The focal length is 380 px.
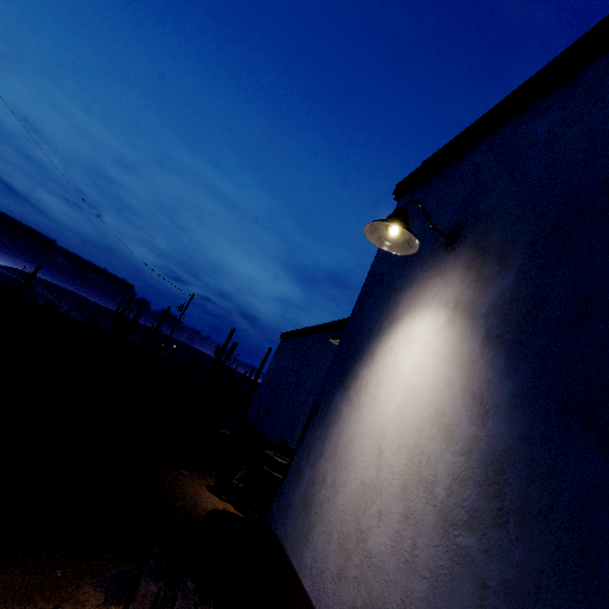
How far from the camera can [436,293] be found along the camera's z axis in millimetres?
3016

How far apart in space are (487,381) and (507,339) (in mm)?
257

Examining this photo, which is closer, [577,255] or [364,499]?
[577,255]

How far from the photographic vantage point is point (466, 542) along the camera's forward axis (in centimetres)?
179

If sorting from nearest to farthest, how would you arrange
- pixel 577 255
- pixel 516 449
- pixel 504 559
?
pixel 504 559
pixel 516 449
pixel 577 255

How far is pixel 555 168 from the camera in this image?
237 cm

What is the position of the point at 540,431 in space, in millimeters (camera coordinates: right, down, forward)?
(1032, 548, 1685)

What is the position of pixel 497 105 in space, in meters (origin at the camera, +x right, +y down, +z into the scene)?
(1.81, -1.87, 3.40)

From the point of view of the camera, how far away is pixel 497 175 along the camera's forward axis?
300 cm

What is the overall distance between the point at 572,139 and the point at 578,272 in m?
1.09

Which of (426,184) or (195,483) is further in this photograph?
(195,483)

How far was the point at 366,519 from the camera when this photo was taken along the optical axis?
2.52 m

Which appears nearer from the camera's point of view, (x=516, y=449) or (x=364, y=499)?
(x=516, y=449)

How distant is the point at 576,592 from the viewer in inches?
51.9

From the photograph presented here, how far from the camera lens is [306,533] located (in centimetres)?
314

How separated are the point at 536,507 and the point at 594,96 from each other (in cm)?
250

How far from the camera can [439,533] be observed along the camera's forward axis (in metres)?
1.95

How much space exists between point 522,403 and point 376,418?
131 centimetres

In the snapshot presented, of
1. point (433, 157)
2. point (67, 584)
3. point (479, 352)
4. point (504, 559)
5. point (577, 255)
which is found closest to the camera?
point (504, 559)

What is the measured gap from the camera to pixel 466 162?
3.65 m

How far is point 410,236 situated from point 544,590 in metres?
2.20

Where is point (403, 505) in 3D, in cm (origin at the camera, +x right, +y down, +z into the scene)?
(57, 114, 227)

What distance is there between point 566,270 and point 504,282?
0.42 meters
